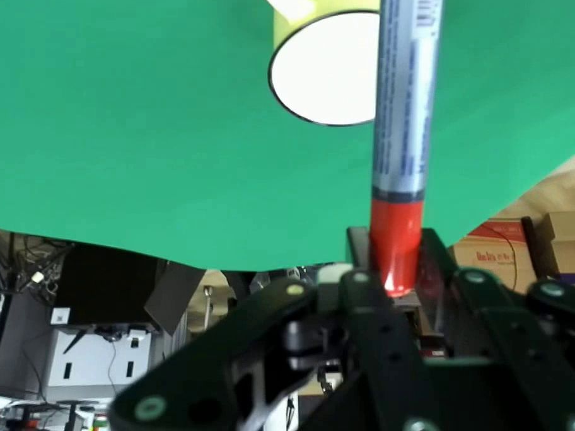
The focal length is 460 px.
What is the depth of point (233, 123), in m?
0.431
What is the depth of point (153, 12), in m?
0.318
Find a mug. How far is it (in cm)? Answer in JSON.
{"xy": [323, 64], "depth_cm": 26.1}
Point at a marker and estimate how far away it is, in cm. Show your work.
Pixel: (396, 157)
Edges: (375, 133), (429, 137)
Size in pixels = √((429 − 375)² + (137 − 133)²) = 54 px
Real size ≈ 1.6 cm
Distance = focal length × real size / size in pixels = 460 × 1.6 / 54 = 13.6 cm
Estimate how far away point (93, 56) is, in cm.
35.2
